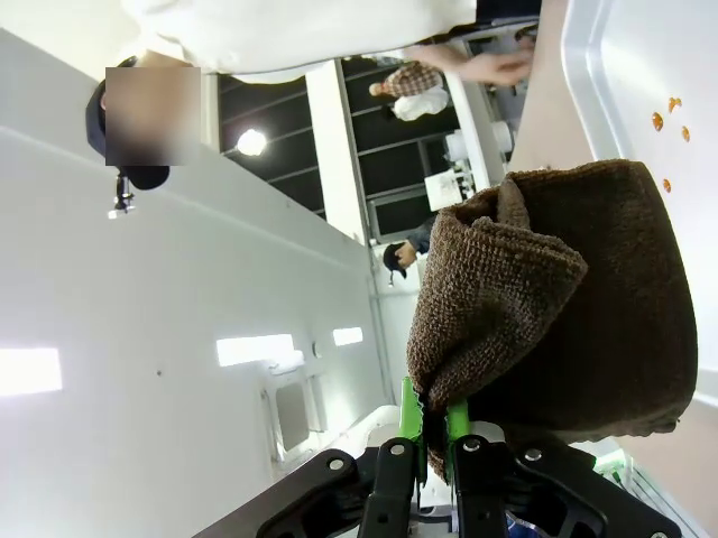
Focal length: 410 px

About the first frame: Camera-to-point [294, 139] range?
223 inches
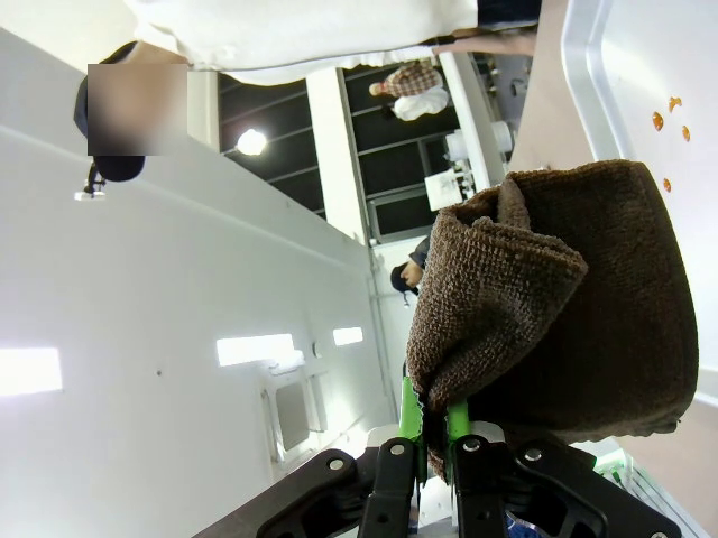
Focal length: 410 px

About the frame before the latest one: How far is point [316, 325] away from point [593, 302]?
156 inches
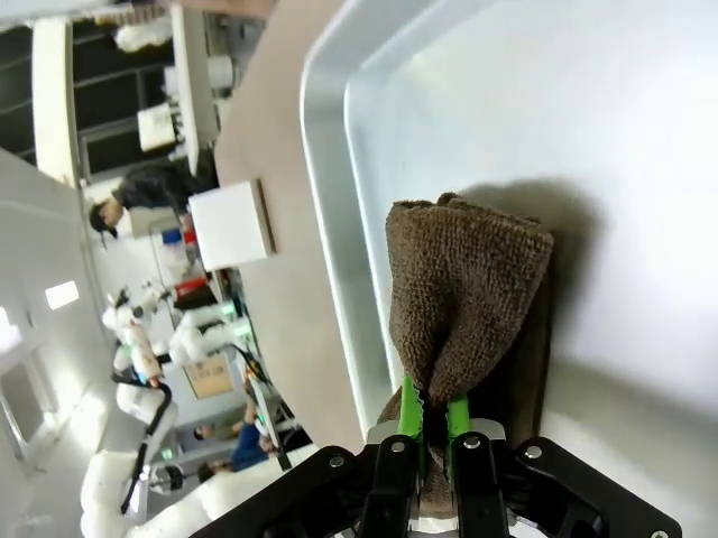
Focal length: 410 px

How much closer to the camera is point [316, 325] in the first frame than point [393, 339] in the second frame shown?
70 inches
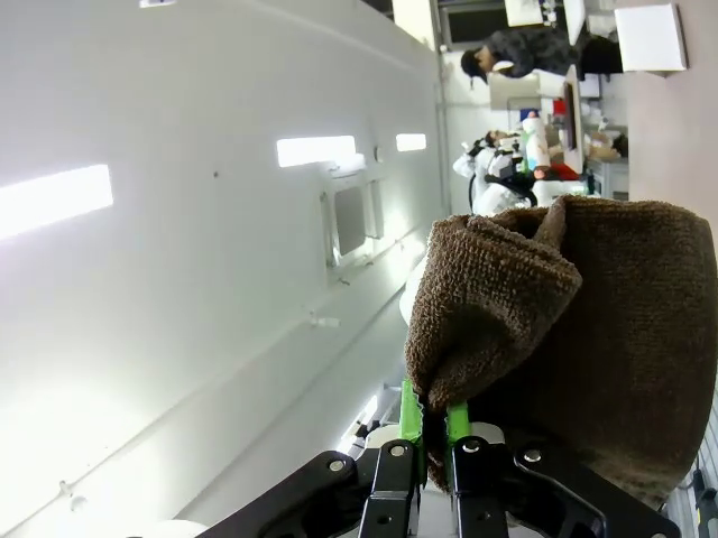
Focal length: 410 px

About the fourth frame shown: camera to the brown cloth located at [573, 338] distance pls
5 inches
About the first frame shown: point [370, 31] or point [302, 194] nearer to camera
point [370, 31]
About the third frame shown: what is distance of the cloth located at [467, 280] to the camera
5 inches
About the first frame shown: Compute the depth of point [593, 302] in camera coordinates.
5 inches
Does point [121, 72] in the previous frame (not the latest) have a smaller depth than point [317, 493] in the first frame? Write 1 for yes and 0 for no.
0
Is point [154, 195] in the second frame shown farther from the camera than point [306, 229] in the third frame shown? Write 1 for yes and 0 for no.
1
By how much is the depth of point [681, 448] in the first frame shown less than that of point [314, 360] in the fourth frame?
103 inches
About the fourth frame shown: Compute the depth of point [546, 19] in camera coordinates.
139 inches
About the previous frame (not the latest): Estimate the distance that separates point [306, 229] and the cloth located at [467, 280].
11 inches
